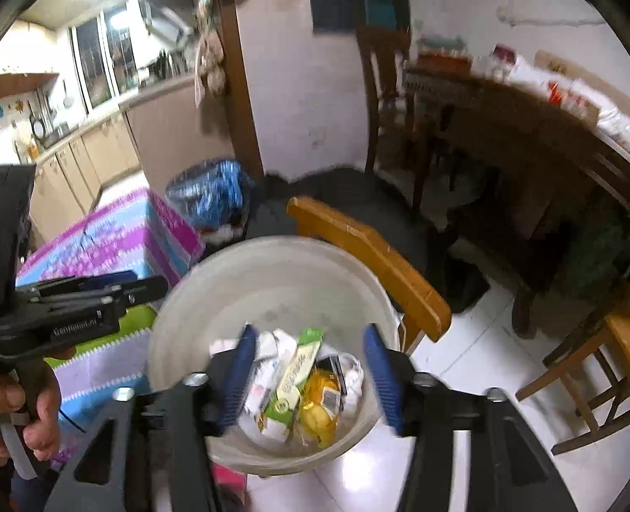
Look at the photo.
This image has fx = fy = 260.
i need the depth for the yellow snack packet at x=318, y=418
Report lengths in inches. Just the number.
11.2
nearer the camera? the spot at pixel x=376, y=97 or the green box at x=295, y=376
green box at x=295, y=376
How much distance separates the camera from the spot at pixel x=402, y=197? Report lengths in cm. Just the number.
127.2
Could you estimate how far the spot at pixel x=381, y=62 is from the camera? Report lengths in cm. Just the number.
105.8
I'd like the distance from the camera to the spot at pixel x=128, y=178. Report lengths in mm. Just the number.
2102
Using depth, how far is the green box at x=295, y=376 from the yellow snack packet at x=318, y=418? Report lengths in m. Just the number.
0.069
